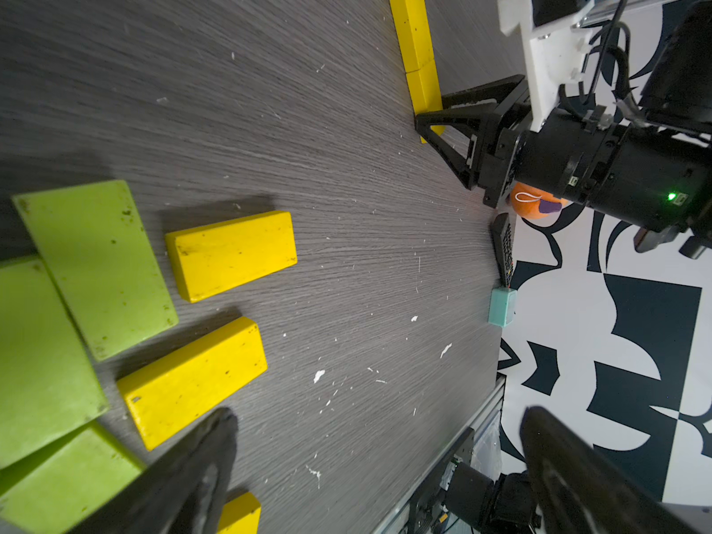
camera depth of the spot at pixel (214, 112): 15.0 cm
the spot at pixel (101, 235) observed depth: 11.6 cm
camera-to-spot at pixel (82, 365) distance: 11.8 cm
